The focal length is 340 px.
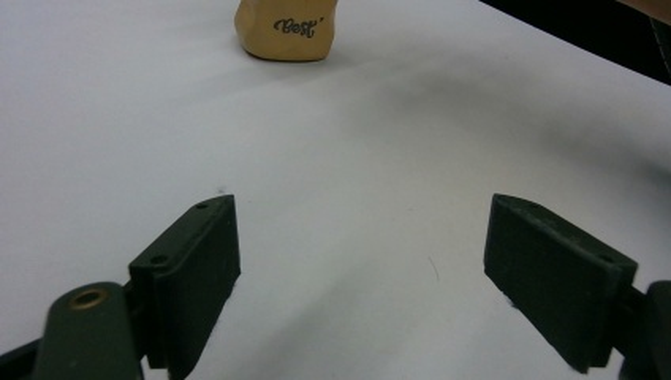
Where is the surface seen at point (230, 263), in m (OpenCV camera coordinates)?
(-0.027, 0.019, 0.088)

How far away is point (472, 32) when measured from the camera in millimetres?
437

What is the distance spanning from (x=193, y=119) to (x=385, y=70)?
7.19 inches

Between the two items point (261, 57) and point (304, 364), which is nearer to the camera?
point (304, 364)

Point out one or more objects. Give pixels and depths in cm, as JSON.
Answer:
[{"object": "tan cup", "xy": [285, 29], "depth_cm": 26.6}]

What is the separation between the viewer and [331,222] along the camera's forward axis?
0.607 ft

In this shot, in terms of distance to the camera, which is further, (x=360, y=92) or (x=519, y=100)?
(x=519, y=100)

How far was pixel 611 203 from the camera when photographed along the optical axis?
247mm

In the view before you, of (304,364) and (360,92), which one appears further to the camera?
(360,92)

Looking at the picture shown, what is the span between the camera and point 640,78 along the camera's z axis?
1.429 ft

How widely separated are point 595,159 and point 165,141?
0.33m

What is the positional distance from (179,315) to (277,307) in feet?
0.29

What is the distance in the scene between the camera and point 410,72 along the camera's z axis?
1.075 feet

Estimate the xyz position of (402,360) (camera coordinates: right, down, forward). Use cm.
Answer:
(2.9, 7.1, 14.2)

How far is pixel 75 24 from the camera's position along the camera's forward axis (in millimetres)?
270

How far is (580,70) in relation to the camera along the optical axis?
41.8 cm

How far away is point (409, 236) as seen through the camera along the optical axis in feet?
0.62

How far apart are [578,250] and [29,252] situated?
0.19 meters
